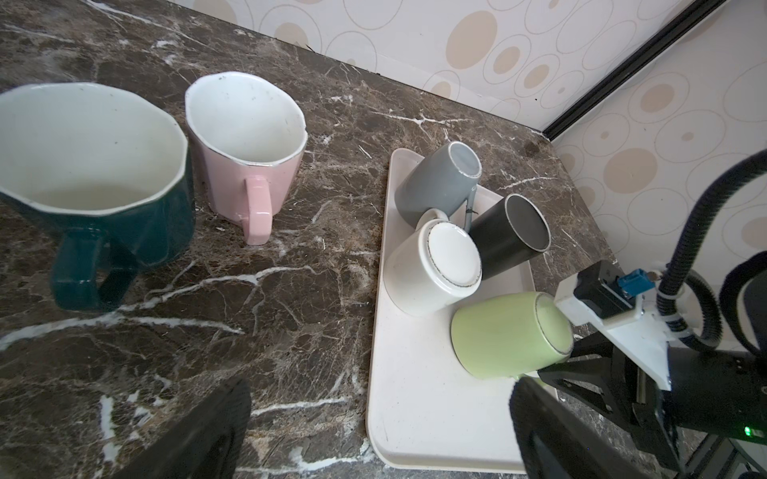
With fingertips that can travel 5 inches in a straight line, would the gripper fail to reach the white mug @ (432, 268)? Return a boolean.
true

is the claw on the left of the green mug @ (512, 331)? Return a boolean.
true

Can you tell me which way the gripper should slide sideways to line up with the grey mug @ (440, 183)?
right

